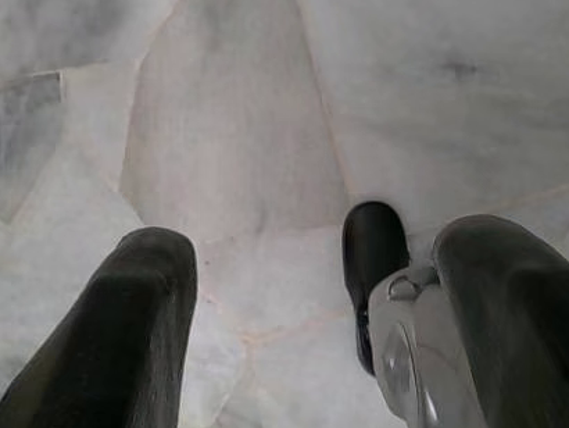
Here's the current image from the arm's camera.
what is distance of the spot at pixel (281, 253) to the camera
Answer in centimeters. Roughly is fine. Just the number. 65
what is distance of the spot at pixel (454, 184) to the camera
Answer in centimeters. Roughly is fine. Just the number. 63
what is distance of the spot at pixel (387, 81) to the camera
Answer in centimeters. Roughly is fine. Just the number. 63
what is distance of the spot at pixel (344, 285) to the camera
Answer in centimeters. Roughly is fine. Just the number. 65
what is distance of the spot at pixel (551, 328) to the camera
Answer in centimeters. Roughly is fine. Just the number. 7
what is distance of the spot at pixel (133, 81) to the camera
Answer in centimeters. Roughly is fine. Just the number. 66
